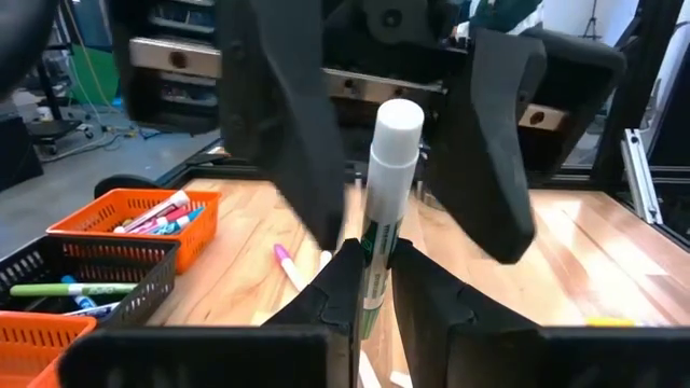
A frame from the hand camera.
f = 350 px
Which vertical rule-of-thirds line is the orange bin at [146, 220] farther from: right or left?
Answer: Right
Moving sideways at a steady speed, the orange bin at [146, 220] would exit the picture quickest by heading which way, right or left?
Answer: Left
